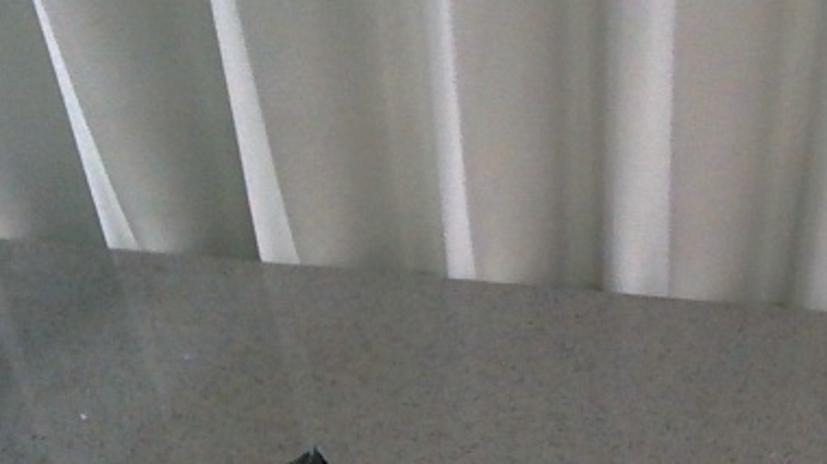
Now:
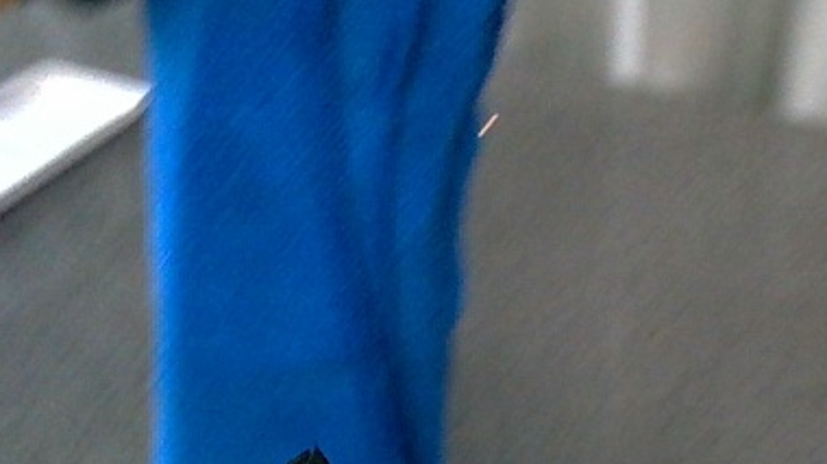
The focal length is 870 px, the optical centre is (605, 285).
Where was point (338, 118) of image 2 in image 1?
moved
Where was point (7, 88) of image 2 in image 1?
out of view
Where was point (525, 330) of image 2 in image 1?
out of view
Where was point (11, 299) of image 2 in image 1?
out of view
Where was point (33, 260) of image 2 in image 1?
out of view
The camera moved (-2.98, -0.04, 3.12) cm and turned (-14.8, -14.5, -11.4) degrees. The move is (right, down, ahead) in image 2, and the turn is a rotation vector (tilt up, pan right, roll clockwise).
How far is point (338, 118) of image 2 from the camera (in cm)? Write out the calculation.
Match in image 1: it moved, so can't triangulate
Estimated depth ≈ 16.8 cm
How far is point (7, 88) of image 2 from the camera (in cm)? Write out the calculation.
Match in image 1: out of view, so can't triangulate
Estimated depth ≈ 60.3 cm
